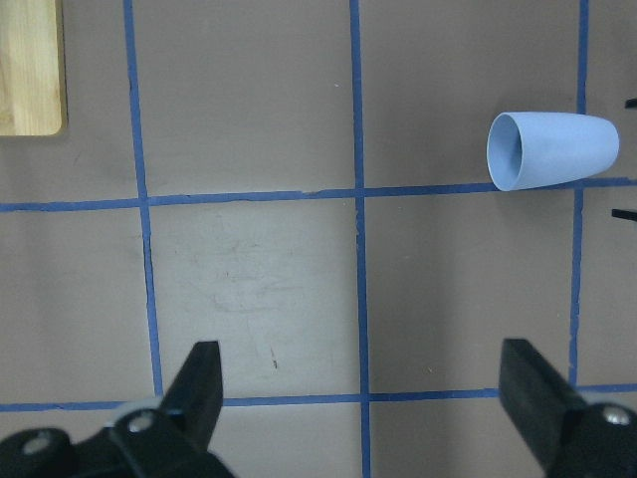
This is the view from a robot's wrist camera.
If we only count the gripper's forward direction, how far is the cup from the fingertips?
Close to 292 millimetres.
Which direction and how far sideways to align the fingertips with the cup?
From here, 175 millimetres right.
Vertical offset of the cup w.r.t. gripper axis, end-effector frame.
Offset is 63 millimetres up.
